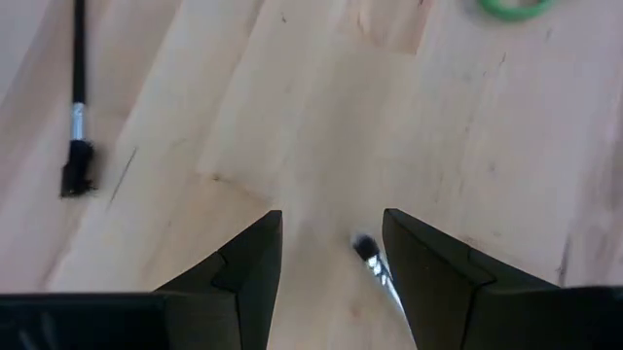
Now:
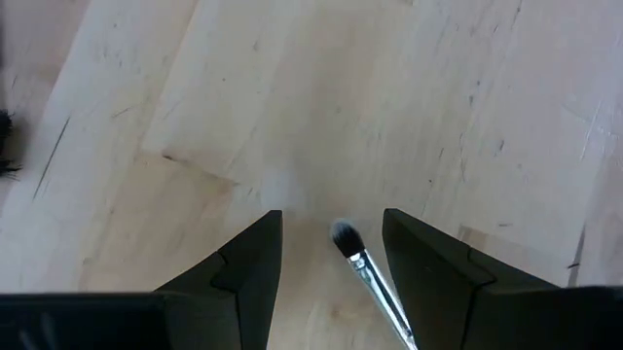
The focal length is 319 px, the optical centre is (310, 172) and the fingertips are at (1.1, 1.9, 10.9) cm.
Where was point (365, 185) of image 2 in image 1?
[379, 200]
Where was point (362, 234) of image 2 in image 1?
[377, 242]
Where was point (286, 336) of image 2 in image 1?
[312, 333]
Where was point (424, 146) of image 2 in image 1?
[429, 168]
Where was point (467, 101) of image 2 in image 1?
[464, 131]
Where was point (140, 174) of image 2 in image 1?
[193, 192]
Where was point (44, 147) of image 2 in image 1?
[116, 170]
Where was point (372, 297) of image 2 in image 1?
[388, 299]
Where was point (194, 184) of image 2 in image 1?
[235, 199]
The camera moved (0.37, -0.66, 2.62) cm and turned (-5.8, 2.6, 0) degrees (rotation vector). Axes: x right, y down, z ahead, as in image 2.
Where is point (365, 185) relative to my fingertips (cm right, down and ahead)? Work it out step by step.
In image 1: (379, 200)
Lens distortion: small
Corrected for the turn = (379, 200) rotated by (5.8, -2.6, 0) degrees = (364, 168)
Shift in y = 168 - 185 = -17 px
Pixels from centre = 168 - 172 = -4 px
Depth = (focal length × move down - pixels from centre × move ahead) / shift = (319 × (-0.66) - (-4) × 2.62) / (-17) = (-210.54 - (-10.48)) / (-17) = -200.06 / (-17) = 11.8 cm
Right of the camera = (x - centre x) × depth / focal length = (365 - 310) × 11.8 / 319 = 2.0 cm
Down from the camera = (y - centre y) × depth / focal length = (185 - 172) × 11.8 / 319 = 0.5 cm
Offset = (right, down, depth) - fingertips = (2.0, 0.5, 11.8) - (1.1, 1.9, 10.9) = (0.9, -1.4, 0.9) cm
Between the fingers? maybe
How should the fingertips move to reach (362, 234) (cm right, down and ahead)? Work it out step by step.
In image 1: (377, 242)
Lens distortion: small
Corrected for the turn = (377, 242) rotated by (5.8, -2.6, 0) degrees = (361, 208)
Shift in y = 208 - 234 = -26 px
Pixels from centre = 208 - 172 = 36 px
Depth = (focal length × move down - pixels from centre × move ahead) / shift = (319 × (-0.66) - 36 × 2.62) / (-26) = (-210.54 - 94.32) / (-26) = -304.86 / (-26) = 11.7 cm
Right of the camera = (x - centre x) × depth / focal length = (362 - 310) × 11.7 / 319 = 1.9 cm
Down from the camera = (y - centre y) × depth / focal length = (234 - 172) × 11.7 / 319 = 2.3 cm
Offset = (right, down, depth) - fingertips = (1.9, 2.3, 11.7) - (1.1, 1.9, 10.9) = (0.8, 0.4, 0.8) cm
Between the fingers? maybe
